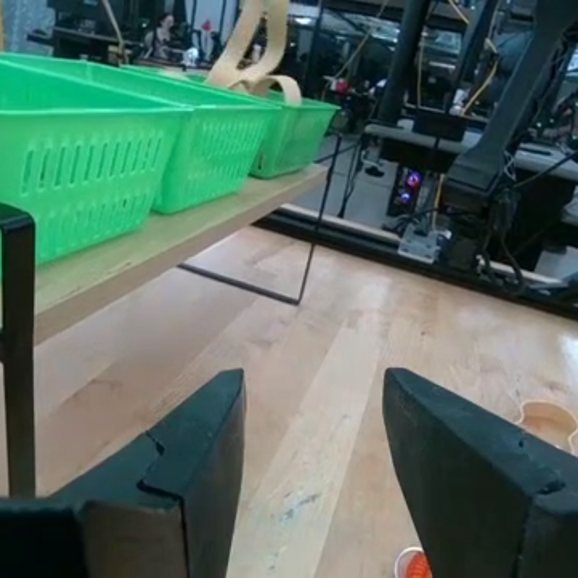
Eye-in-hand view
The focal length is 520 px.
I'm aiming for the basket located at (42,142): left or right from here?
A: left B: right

A

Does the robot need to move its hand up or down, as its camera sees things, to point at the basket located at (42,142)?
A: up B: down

A

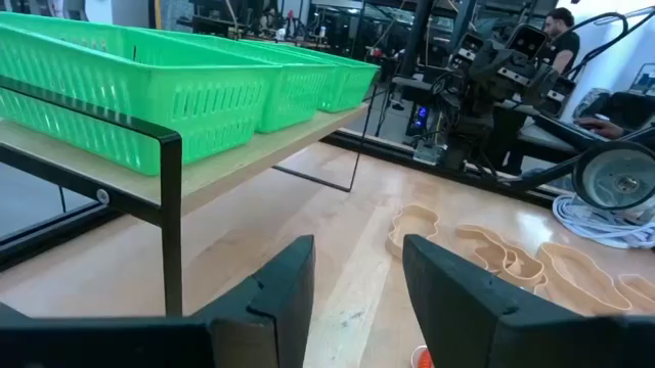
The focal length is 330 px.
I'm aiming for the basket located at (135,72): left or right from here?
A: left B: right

A

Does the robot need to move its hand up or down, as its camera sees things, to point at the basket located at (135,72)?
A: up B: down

A

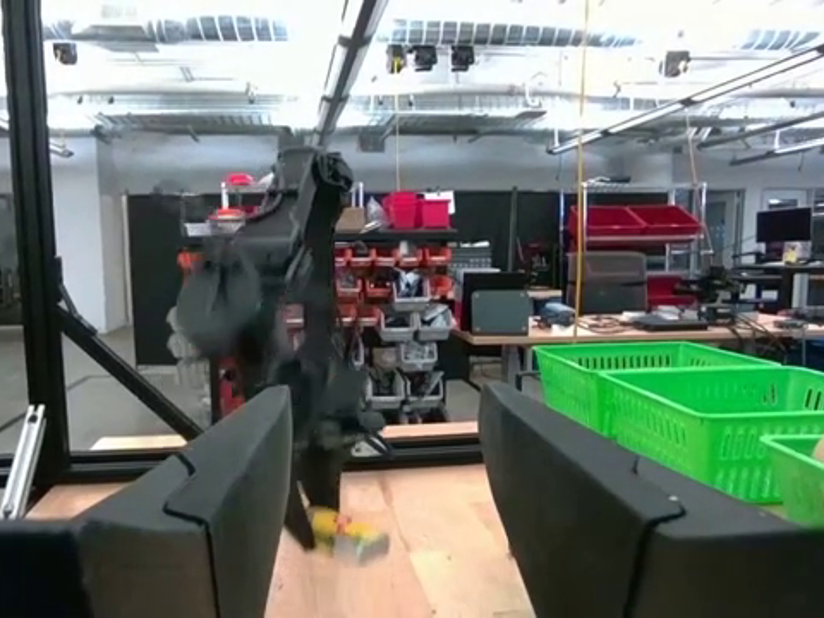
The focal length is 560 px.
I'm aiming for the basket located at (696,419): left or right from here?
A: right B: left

A

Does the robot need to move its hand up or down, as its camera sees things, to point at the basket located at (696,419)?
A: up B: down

B

